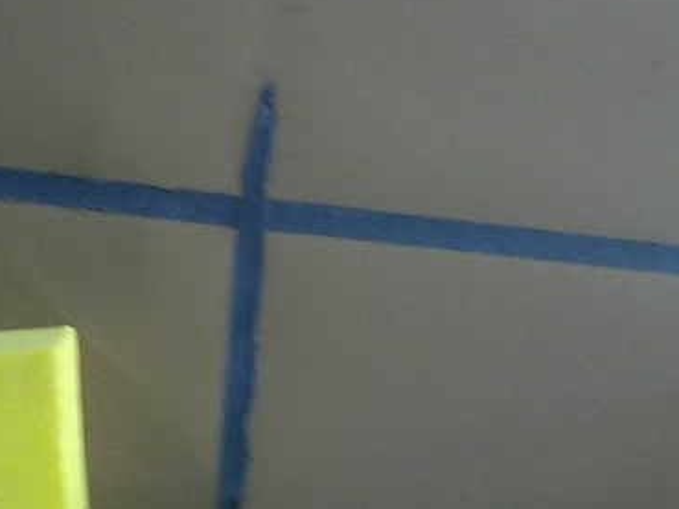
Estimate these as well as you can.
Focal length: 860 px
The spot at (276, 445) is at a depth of 26cm.
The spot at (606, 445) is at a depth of 29cm.
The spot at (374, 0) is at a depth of 27cm.
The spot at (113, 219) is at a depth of 25cm.
